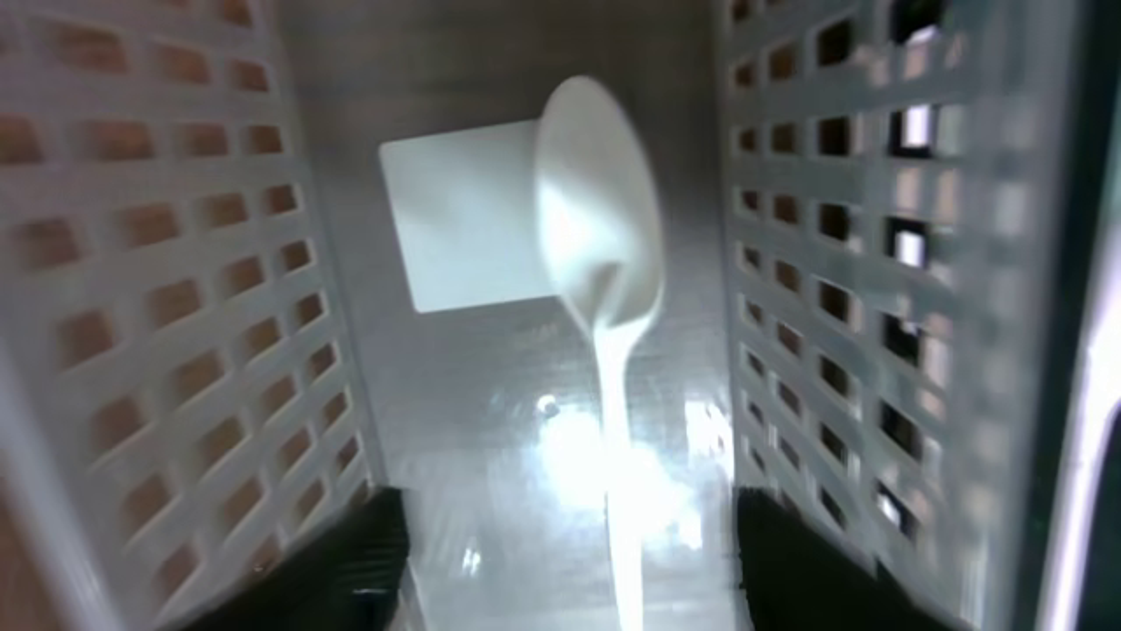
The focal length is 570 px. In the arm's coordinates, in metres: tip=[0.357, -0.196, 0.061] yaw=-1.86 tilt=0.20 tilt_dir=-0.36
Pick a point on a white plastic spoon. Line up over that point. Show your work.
White plastic spoon: pixel (592, 181)
Where the gripper would land: (558, 376)
Offset right in the image: about 0.008 m
Offset up in the image: about 0.054 m
Image right, in the arm's axes = (cos(yaw), sin(yaw)) = (cos(-1.86), sin(-1.86)) = (-0.285, -0.958)
Image up, in the arm's axes = (-sin(yaw), cos(yaw)) = (0.958, -0.285)
Move = offset right * image right + offset up * image up = 0.008 * (-0.285, -0.958) + 0.054 * (0.958, -0.285) = (0.049, -0.023) m
Target = tip + move = (0.357, -0.196) + (0.049, -0.023) = (0.406, -0.219) m
Length of the move = sqrt(0.049^2 + (-0.023)^2) = 0.054 m
Lined up before the move (within 0.02 m)? 0.054 >= 0.02, so no
